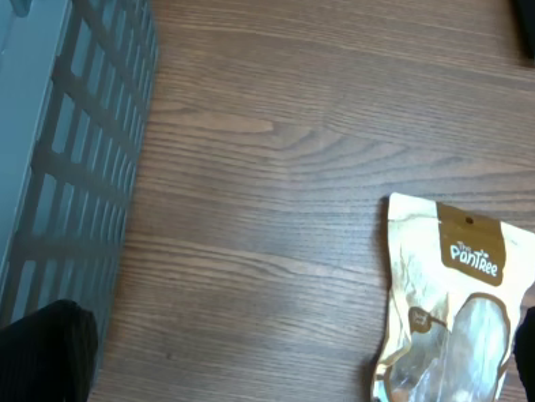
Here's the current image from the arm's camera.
Q1. Do you know how far the fingertips are from the basket at [2, 128]? Tell me briefly.
A1. About 4.9 in.

